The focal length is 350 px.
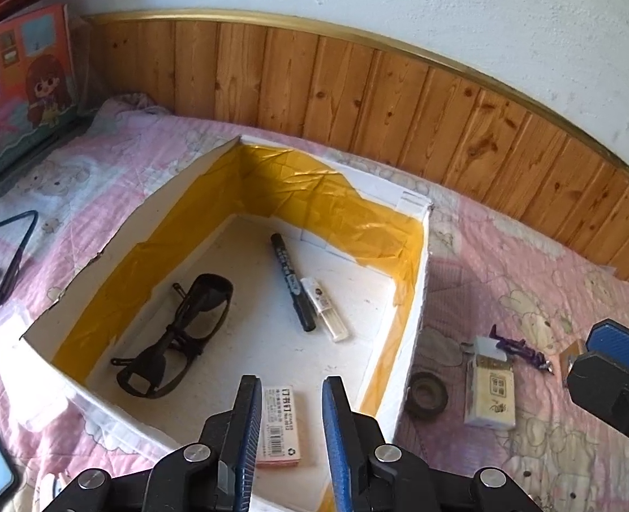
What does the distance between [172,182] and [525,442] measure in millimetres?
446

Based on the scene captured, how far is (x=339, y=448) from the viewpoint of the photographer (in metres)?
0.078

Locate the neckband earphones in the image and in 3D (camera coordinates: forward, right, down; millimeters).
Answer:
[5, 254], at (328, -405, -17)

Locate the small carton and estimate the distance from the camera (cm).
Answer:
(490, 391), 30.2 cm

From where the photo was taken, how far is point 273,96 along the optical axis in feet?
1.919

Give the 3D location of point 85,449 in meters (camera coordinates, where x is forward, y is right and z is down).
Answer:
(0.211, -0.191, 0.157)

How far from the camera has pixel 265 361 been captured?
31.1cm

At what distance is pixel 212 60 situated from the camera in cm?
55.4

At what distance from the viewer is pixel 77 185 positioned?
44.0 cm

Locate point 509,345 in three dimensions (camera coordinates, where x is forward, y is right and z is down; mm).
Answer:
(362, 236, 99)

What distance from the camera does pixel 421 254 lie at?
29.9cm

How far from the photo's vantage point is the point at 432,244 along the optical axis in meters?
0.481

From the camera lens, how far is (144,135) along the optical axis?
0.558 m

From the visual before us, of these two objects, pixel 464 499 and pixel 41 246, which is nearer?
pixel 464 499

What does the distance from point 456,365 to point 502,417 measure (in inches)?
3.20

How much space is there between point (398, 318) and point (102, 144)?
1.895ft

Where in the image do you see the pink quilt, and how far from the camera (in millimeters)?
[519,289], 452 millimeters

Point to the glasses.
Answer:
[179,337]

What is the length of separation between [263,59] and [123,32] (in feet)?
1.027

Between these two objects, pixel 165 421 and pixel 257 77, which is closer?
pixel 165 421

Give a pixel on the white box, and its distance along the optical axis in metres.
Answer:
(414,317), 0.230 metres

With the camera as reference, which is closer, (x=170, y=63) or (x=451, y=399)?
(x=451, y=399)
